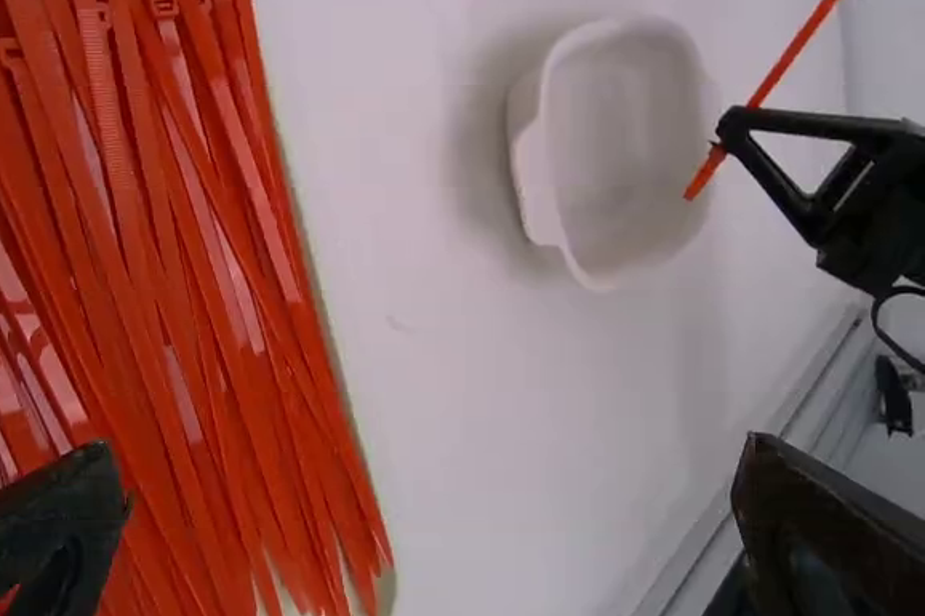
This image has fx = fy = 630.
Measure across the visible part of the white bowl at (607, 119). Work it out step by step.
Real size: about 15.1 cm
Edge pixels: (610, 20), (610, 288)
Apparent size = 288 - 20 = 268 px
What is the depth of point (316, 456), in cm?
25.5
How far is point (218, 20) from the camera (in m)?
0.218
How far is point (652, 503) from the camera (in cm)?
46.4
